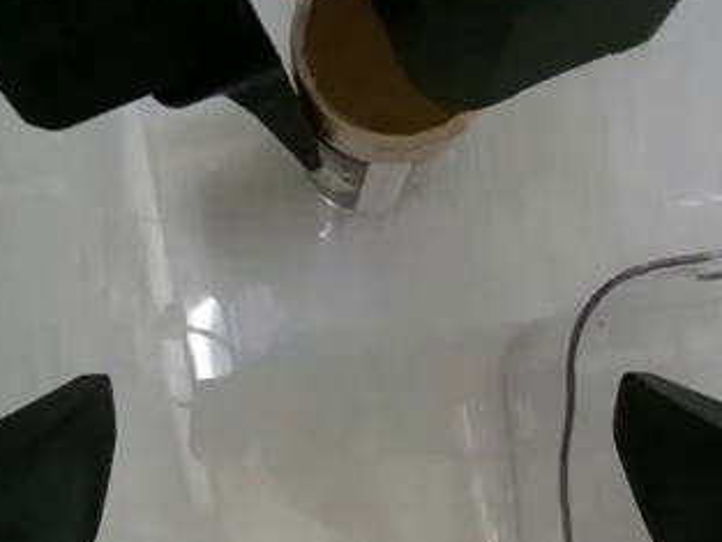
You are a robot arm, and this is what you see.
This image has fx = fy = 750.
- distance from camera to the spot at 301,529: 30 centimetres
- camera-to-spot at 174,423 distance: 30 centimetres
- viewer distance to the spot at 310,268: 31 centimetres
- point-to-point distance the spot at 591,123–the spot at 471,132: 5 centimetres
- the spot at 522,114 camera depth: 33 centimetres
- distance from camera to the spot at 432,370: 31 centimetres
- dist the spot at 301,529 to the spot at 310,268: 11 centimetres
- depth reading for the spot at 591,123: 33 centimetres
